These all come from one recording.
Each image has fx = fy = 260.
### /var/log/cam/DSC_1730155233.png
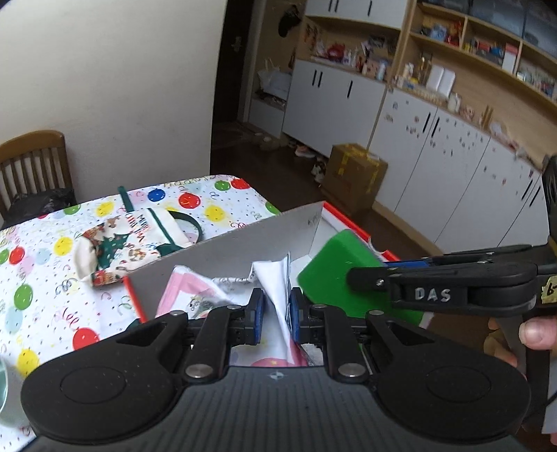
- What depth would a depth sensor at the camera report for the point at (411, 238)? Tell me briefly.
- Somewhere near 5.8 ft.
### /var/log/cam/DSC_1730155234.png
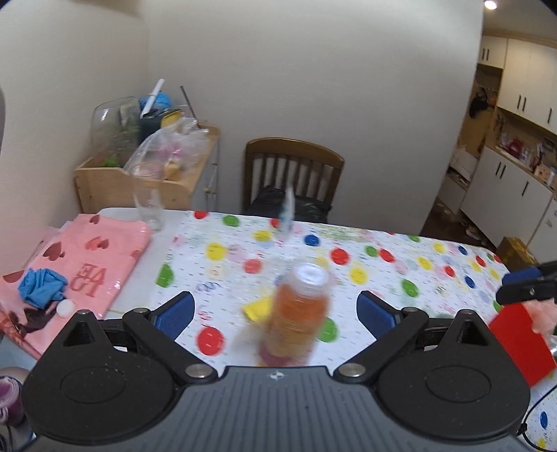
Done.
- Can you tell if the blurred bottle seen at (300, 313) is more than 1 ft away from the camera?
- No.
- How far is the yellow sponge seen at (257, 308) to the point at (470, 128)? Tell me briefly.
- Approximately 10.9 ft.
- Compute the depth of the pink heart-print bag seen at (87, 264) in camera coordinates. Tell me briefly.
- 1.3 ft or so.
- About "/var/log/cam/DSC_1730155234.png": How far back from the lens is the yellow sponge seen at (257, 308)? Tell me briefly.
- Roughly 1.3 ft from the viewpoint.
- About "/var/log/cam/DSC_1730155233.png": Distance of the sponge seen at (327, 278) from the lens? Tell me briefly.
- 0.7 ft, roughly.
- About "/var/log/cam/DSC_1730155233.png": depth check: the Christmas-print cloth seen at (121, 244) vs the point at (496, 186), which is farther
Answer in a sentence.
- I'd go with the point at (496, 186).
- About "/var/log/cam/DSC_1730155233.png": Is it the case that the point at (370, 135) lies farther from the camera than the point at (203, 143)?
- Yes.
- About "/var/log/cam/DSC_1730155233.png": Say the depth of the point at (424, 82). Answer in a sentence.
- The point at (424, 82) sits about 5.0 ft away.
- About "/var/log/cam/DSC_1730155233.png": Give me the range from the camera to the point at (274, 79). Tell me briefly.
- Depth: 8.3 ft.
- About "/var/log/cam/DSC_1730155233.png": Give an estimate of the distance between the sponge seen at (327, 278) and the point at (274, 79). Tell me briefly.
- Close to 9.4 ft.
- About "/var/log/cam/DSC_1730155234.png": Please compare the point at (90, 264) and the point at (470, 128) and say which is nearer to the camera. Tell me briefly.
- Going with the point at (90, 264).
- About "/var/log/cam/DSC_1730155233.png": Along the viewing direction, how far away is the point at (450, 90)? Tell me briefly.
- About 4.5 ft.
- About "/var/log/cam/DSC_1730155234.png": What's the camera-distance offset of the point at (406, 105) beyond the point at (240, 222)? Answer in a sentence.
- It's 1.5 ft deeper.
